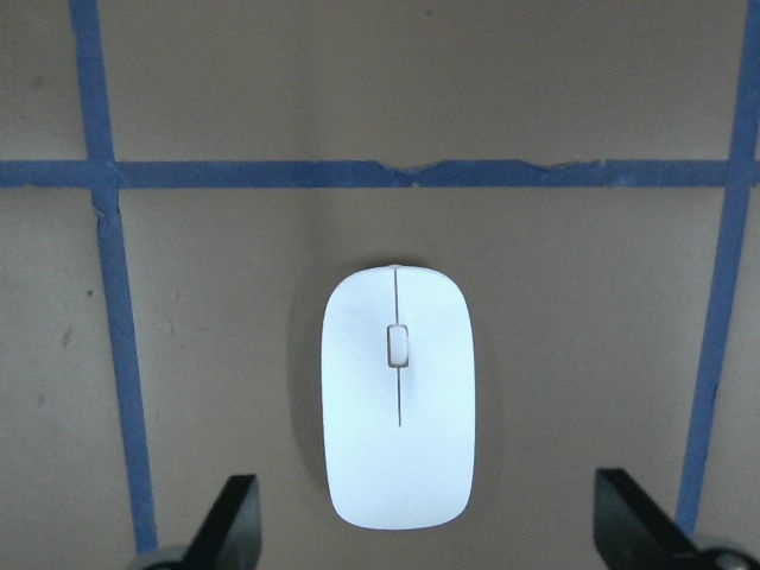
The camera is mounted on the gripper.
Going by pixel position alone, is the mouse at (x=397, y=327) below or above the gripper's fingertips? Above.
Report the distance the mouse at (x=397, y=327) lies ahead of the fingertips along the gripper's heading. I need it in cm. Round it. Roughly 5 cm.
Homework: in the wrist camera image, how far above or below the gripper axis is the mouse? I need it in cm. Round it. 4 cm up.
